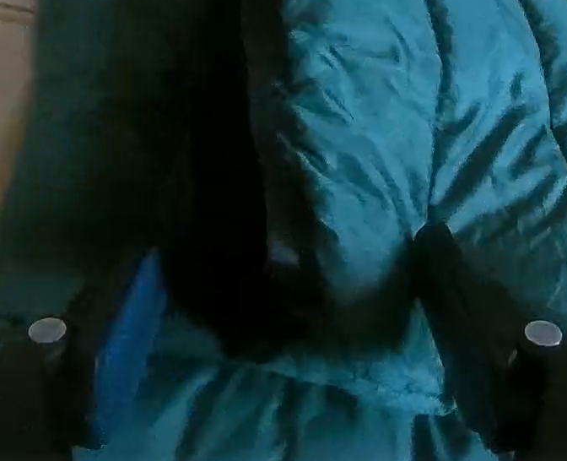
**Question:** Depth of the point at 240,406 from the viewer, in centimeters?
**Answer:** 13.0 centimeters

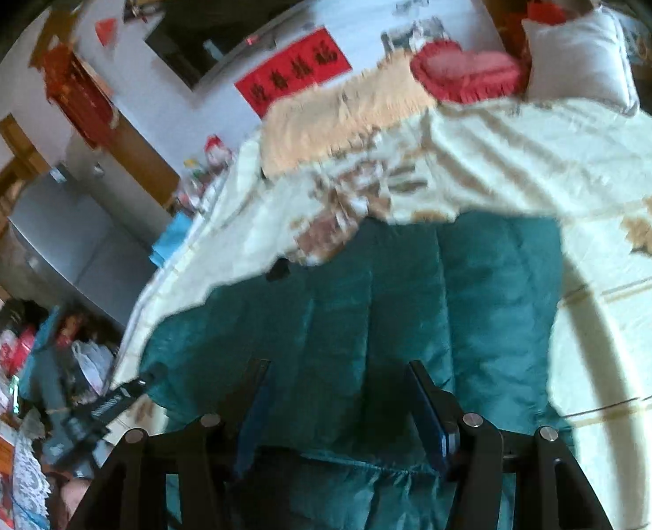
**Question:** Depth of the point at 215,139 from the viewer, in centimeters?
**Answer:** 110.2 centimeters

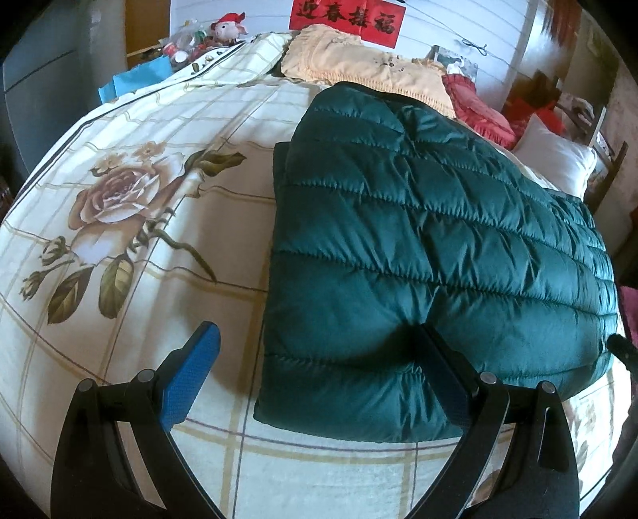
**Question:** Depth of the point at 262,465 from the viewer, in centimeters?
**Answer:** 10.0 centimeters

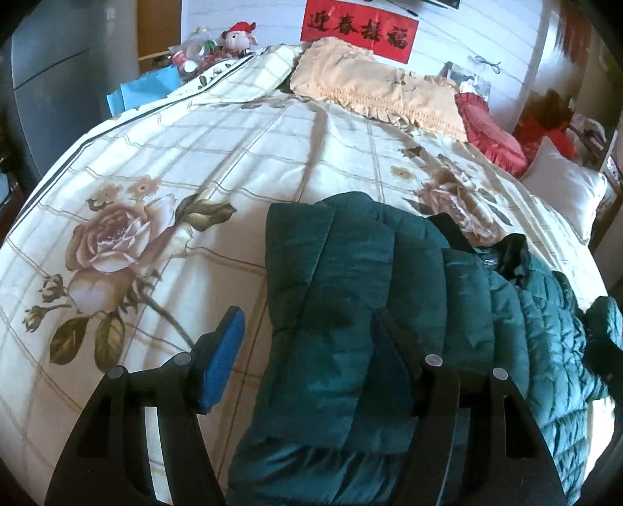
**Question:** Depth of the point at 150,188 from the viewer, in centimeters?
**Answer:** 27.1 centimeters

